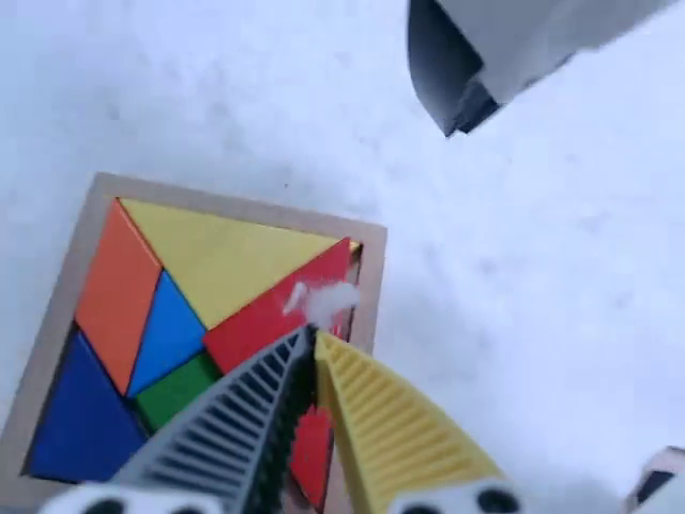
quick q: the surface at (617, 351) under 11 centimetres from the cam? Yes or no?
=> no
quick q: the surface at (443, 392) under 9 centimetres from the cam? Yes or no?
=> no
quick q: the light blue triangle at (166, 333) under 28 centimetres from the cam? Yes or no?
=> yes
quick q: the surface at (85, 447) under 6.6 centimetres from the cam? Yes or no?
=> no
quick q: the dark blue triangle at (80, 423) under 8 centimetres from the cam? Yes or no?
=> no
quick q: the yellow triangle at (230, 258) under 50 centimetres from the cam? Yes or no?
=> yes
